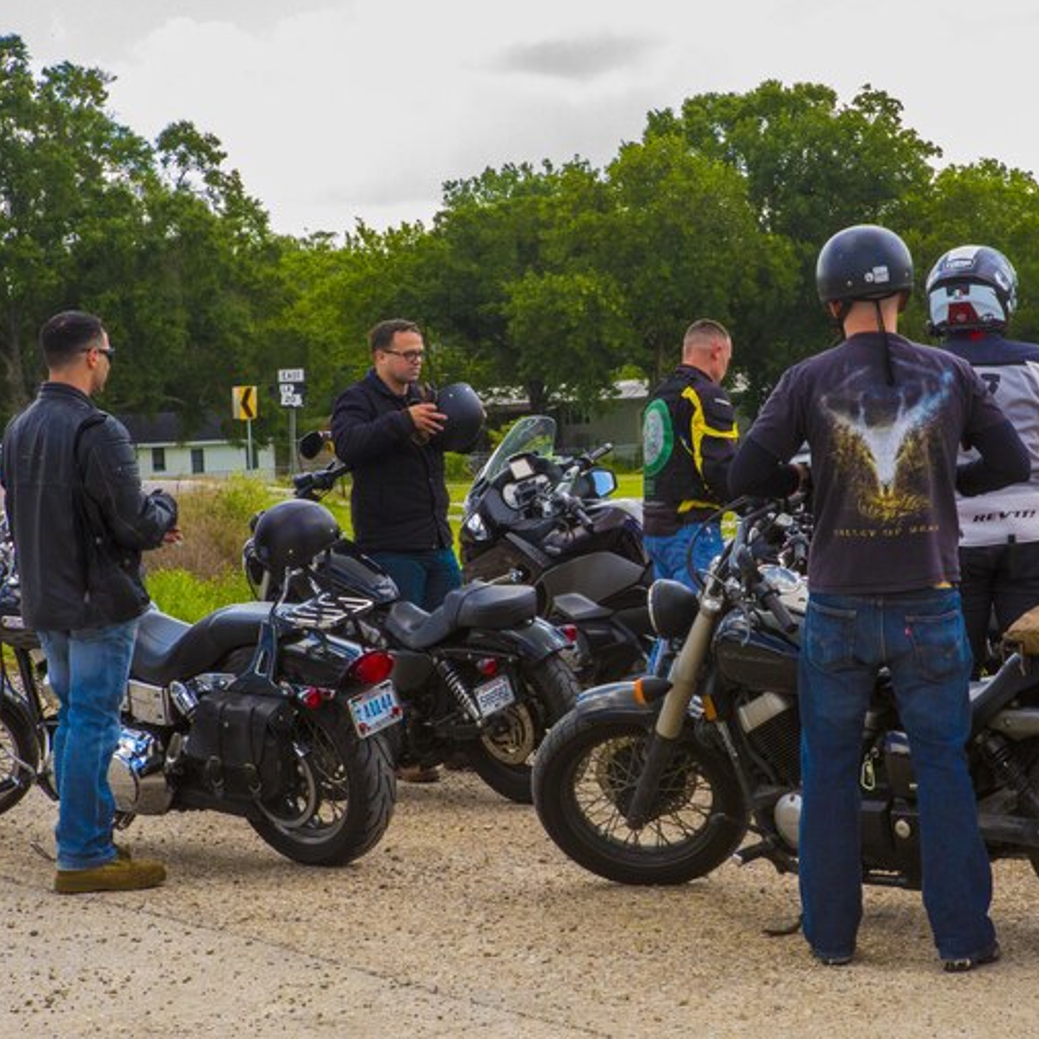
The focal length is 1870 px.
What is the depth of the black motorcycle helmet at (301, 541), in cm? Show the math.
Edge pixels: (251, 536), (340, 536)
Physical size ≈ 33.1 cm
Size in the image = 340 - 251 = 89 px
Depth = focal length × physical size / size in the image = 1870 × 33.1 / 89 = 695.5 cm
